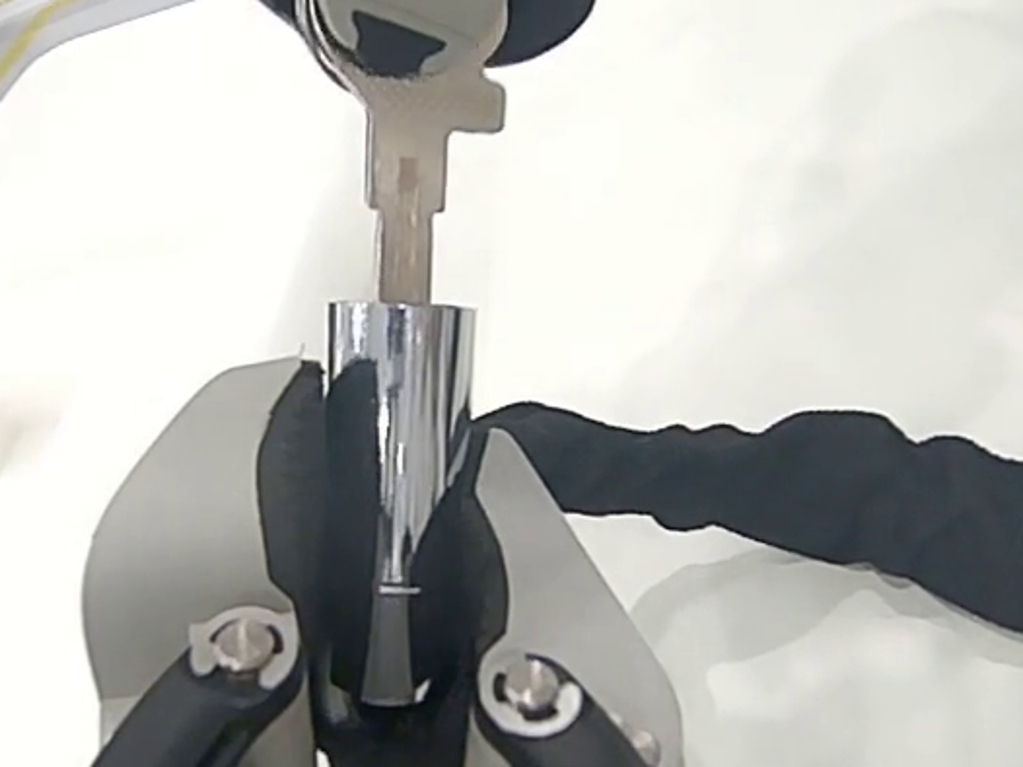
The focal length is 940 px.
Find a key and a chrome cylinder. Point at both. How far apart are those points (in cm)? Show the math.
Key: at (415, 117), depth ≈ 11.0 cm
Chrome cylinder: at (397, 368), depth ≈ 11.0 cm
Offset across the image ≈ 3.0 cm
Depth offset = 11.0 - 11.0 = 0.0 cm
Straight-line distance = √(offset across the image² + depth offset²) = √(3.0² + 0.0²) = 3.0 cm
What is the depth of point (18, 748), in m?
0.193
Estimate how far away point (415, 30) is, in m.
0.103
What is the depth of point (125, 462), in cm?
24.9
